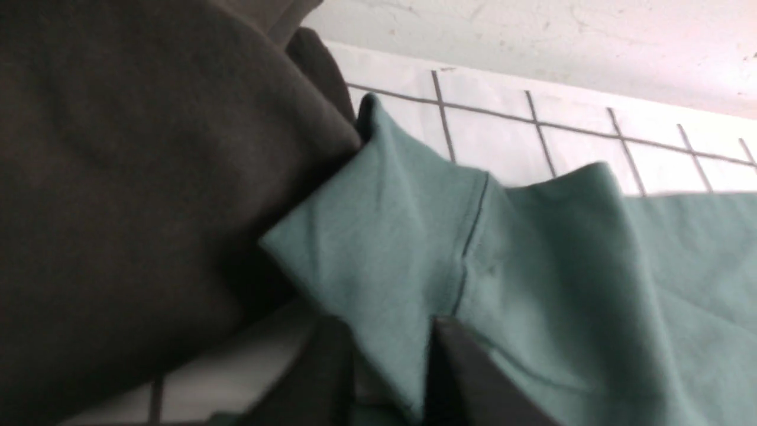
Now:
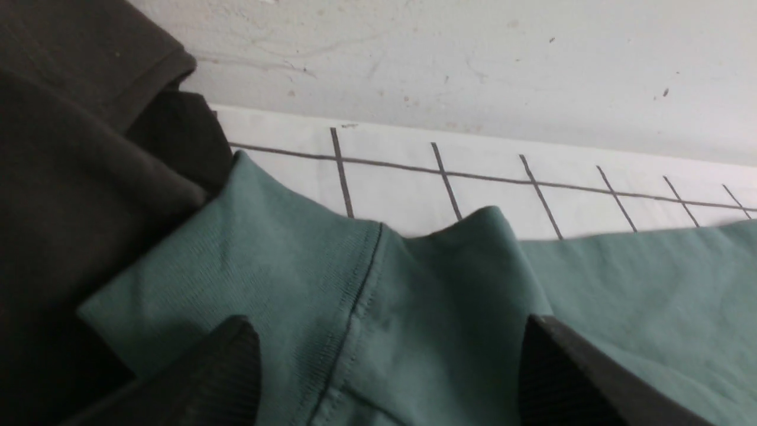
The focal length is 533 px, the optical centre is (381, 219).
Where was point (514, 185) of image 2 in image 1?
[601, 139]
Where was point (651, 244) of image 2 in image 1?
[726, 207]
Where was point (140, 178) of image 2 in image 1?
[318, 122]
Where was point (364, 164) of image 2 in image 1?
[464, 110]
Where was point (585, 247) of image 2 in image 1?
[666, 206]
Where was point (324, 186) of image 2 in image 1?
[427, 130]
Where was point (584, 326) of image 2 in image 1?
[663, 281]
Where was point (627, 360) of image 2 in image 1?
[703, 315]
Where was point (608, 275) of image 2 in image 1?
[687, 234]
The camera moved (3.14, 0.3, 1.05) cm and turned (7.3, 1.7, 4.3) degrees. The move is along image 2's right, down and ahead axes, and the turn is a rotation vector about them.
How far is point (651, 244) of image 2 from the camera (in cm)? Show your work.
Match in image 1: (726, 207)
Lens distortion: small
Corrected for the turn = (726, 207) rotated by (-7.3, -1.7, -4.3) degrees = (705, 250)
Disparity in x = 705 - 651 = 54 px
Pixels from centre = 705 - 381 = 324 px
Depth = (focal length * move right - pixels from centre * move ahead) / disparity = (533 * 3.14 - 324 * 1.05) / 54 = (1673.62 - 340.2) / 54 = 1333.42 / 54 = 24.7 cm
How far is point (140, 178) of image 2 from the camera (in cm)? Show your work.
Match in image 1: (318, 122)
Lens distortion: small
Corrected for the turn = (318, 122) rotated by (-7.3, -1.7, -4.3) degrees = (298, 196)
Disparity in x = 298 - 140 = 158 px
Pixels from centre = 298 - 381 = -83 px
Depth = (focal length * move right - pixels from centre * move ahead) / disparity = (533 * 3.14 - (-83) * 1.05) / 158 = (1673.62 - (-87.15)) / 158 = 1760.77 / 158 = 11.1 cm
